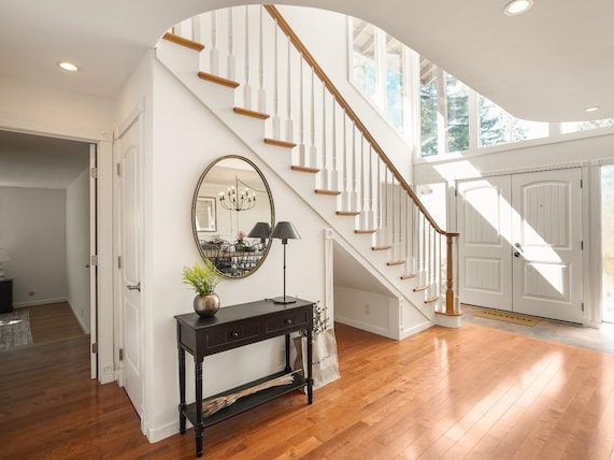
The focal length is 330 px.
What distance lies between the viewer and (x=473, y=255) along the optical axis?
17.2ft

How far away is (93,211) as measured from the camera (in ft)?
9.98

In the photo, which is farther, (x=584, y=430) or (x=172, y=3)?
(x=584, y=430)

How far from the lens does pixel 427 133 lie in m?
5.93

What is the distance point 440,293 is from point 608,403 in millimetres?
2145

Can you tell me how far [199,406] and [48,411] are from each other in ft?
4.65

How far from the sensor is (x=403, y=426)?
7.24 feet

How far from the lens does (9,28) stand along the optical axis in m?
1.92

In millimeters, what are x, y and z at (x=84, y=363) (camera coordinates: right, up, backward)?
(-2246, -1356, -3425)

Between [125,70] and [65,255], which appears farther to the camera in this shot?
[65,255]

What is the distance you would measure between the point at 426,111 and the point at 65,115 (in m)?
5.36

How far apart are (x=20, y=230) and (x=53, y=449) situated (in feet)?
19.5

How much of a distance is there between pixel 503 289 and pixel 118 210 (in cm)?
515

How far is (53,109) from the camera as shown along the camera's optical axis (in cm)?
274

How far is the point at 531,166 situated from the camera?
4565 millimetres

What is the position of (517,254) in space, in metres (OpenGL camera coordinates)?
(3.11, -0.36, -4.74)

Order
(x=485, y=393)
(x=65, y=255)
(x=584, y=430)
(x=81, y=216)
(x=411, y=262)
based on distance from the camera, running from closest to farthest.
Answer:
(x=584, y=430) → (x=485, y=393) → (x=411, y=262) → (x=81, y=216) → (x=65, y=255)

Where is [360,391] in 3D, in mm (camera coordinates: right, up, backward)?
(443, -1319, -2668)

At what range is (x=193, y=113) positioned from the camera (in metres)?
2.29

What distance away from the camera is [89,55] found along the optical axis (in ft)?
7.32

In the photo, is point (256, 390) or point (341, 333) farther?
point (341, 333)

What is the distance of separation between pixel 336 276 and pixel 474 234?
102 inches

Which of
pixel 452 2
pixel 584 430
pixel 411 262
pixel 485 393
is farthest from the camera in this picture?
pixel 411 262
